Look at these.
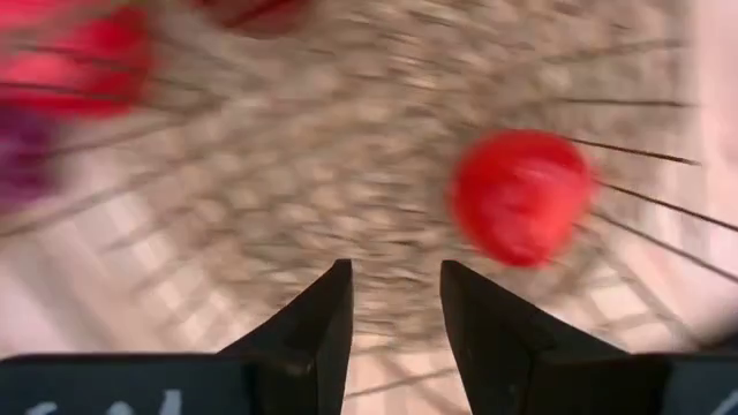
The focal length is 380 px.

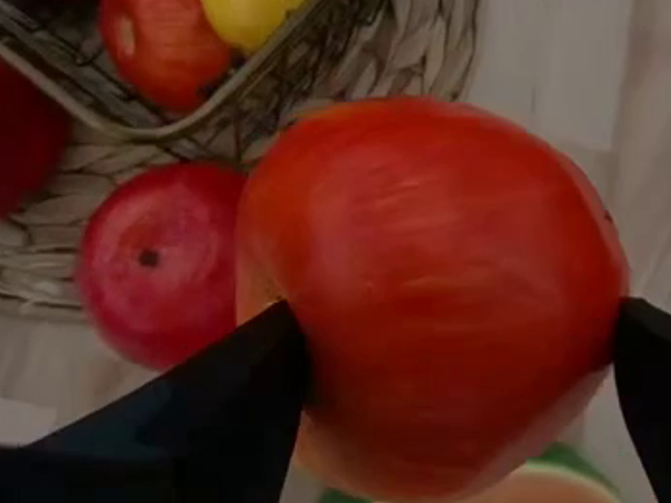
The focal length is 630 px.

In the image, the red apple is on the left.
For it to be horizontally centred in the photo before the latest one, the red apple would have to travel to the left.
